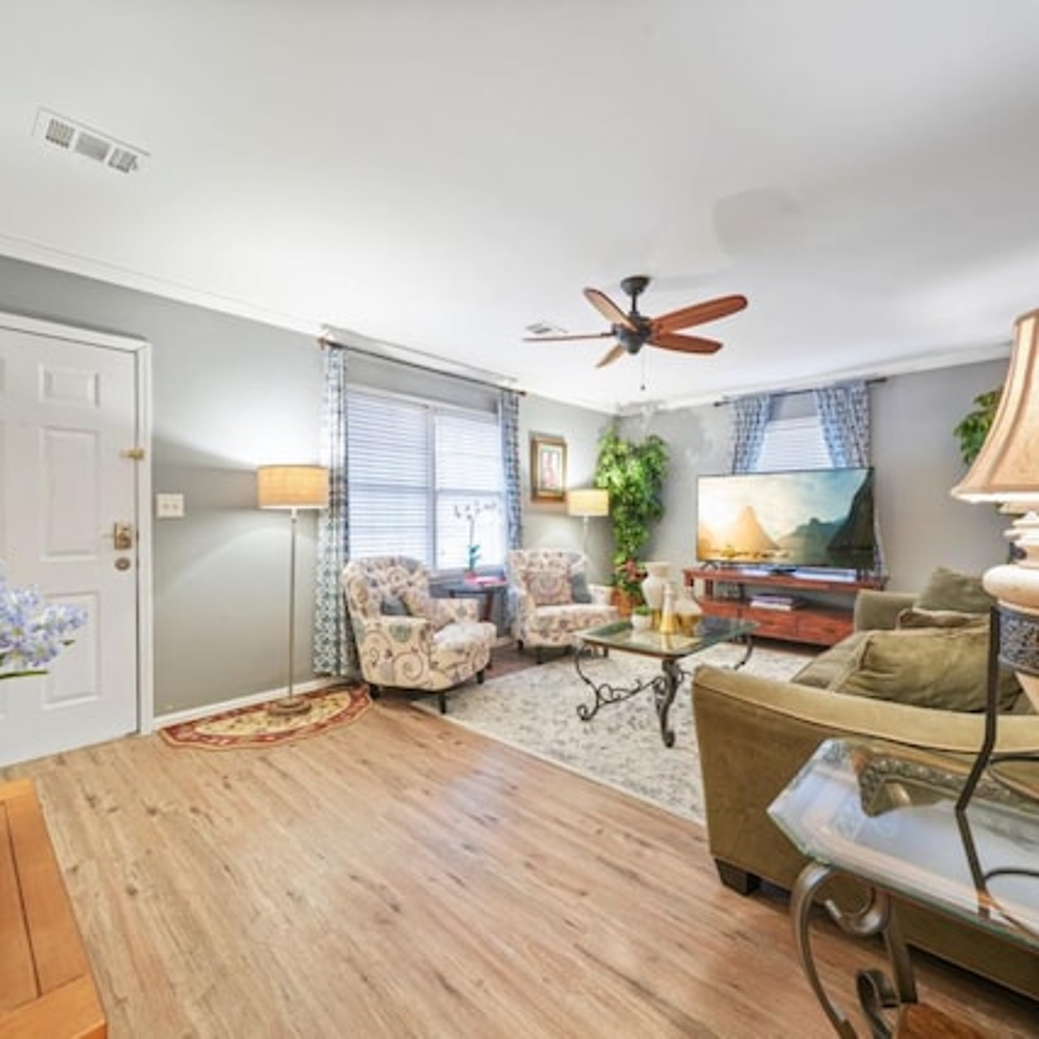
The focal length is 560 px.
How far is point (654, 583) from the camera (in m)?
3.166
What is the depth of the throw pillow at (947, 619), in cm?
215.2
